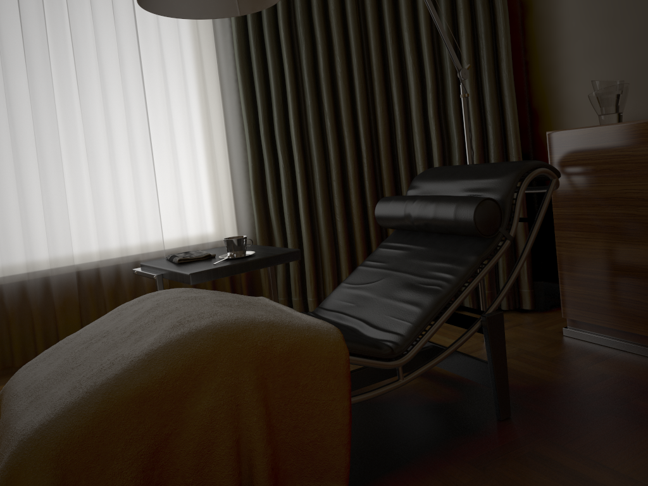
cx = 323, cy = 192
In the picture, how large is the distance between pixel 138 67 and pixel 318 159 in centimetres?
109

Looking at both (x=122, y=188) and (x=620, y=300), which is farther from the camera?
(x=122, y=188)

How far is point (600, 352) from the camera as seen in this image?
87.4 inches

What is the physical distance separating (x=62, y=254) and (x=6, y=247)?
254 mm

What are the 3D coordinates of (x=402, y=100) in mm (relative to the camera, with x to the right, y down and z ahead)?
(425, -495, 3016)

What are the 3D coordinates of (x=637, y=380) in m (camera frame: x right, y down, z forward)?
(1.09, 0.65, 1.94)

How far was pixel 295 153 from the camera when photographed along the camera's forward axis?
10.2 feet

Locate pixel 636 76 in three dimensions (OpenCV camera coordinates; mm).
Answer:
(1382, -512, 2473)

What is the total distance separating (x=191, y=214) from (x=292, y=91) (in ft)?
2.96

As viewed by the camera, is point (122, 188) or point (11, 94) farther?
point (122, 188)

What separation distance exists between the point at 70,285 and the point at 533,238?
88.1 inches

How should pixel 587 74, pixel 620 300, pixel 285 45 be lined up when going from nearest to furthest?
1. pixel 620 300
2. pixel 587 74
3. pixel 285 45

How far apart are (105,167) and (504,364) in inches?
86.6

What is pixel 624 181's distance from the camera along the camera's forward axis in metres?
2.12

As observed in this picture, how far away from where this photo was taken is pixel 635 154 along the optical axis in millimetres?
2064

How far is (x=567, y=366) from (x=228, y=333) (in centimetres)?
143

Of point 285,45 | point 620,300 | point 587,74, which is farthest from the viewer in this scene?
point 285,45

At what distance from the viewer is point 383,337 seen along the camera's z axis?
1.69 meters

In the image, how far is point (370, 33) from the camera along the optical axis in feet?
9.86

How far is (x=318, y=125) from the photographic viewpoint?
10.1 ft

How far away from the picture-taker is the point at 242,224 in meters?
3.29

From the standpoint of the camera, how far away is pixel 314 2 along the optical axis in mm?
3034
